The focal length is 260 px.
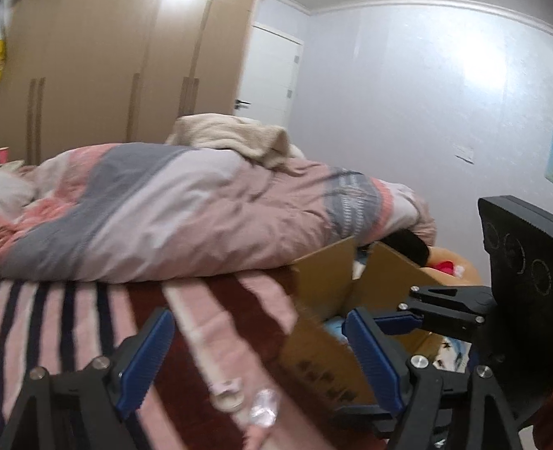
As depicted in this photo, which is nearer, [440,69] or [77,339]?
[77,339]

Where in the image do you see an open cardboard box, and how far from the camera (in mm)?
(328, 288), 336 mm

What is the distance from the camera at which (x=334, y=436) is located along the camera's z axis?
233 millimetres

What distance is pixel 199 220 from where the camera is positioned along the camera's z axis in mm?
486

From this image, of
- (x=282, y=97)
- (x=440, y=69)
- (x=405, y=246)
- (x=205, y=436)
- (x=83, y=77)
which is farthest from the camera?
(x=282, y=97)

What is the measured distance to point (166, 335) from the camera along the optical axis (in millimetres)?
101

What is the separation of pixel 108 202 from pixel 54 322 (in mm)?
262

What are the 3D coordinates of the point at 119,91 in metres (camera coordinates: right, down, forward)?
(-1.145, -1.028, 1.442)

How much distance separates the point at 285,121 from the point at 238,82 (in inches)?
47.31

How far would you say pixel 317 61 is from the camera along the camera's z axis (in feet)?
8.35

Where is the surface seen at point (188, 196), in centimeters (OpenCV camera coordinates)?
(-18.5, -6.1, 51.1)

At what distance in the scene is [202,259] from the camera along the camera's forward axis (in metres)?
0.46

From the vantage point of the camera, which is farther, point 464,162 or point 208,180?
point 464,162

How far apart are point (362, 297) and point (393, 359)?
32.0 cm

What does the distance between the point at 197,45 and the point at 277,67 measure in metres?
1.30

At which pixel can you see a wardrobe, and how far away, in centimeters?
[125, 68], 137.9 centimeters

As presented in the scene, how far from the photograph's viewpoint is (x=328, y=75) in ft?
8.12

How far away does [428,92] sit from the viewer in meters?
1.66

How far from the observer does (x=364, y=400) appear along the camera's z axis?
229 millimetres
